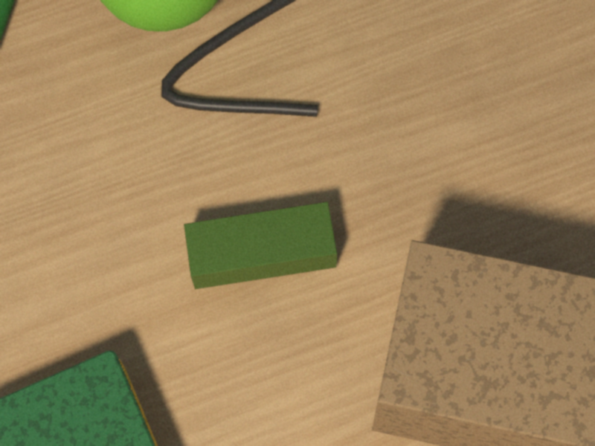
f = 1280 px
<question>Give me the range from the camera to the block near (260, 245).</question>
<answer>57.8cm</answer>
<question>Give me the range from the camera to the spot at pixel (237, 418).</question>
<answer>57.4cm</answer>
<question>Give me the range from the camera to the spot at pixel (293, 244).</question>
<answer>57.7cm</answer>
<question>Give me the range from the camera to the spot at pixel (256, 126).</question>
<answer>62.0cm</answer>
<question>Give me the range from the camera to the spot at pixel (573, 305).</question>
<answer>52.0cm</answer>
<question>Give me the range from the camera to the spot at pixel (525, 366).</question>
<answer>51.2cm</answer>
